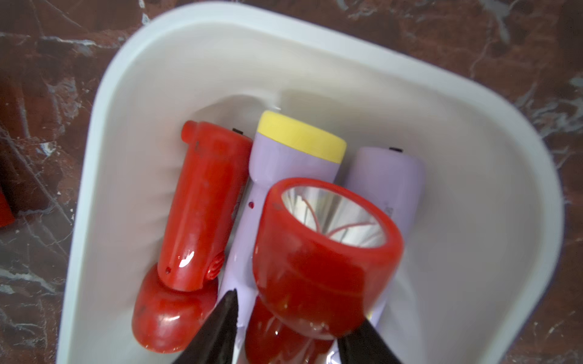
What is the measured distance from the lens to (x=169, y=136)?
0.106m

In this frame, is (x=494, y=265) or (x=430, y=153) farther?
(x=430, y=153)

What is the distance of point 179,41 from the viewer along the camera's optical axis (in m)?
0.073

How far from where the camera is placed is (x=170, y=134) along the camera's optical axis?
106 mm

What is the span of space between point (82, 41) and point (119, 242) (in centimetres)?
13.8

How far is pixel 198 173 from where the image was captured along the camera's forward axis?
4.18 inches

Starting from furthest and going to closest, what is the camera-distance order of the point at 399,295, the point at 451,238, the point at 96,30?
1. the point at 96,30
2. the point at 399,295
3. the point at 451,238

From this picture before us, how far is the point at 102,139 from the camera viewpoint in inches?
3.06

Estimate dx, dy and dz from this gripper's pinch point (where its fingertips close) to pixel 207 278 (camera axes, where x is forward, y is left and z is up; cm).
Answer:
(2.2, 4.4, 0.0)

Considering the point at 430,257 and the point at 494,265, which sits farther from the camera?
the point at 430,257

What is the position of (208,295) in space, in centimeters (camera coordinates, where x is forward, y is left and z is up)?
(12.0, 4.4, -6.1)

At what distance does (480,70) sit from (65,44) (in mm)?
266

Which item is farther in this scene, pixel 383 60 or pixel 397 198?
pixel 397 198

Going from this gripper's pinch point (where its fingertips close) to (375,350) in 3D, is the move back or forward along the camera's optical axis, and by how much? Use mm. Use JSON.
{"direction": "back", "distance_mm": 34}

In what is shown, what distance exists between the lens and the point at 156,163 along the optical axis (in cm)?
10.5

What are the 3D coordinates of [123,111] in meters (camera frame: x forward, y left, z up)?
(0.080, 0.063, 0.026)

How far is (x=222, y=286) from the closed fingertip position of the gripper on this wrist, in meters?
0.043

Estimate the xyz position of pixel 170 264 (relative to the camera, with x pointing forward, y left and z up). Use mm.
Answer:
(111, 62, -41)

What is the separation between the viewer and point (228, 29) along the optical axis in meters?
0.068

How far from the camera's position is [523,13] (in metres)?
0.108

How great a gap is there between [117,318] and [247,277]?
83 millimetres

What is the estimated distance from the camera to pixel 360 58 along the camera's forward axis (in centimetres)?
6.2

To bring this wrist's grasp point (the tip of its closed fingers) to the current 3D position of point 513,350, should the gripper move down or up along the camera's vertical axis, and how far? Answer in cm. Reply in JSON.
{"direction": "down", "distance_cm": 5.4}

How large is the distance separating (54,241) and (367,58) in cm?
25.6

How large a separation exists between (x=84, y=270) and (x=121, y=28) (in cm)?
14.2

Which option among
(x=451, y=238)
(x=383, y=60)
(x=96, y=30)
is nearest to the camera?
(x=383, y=60)
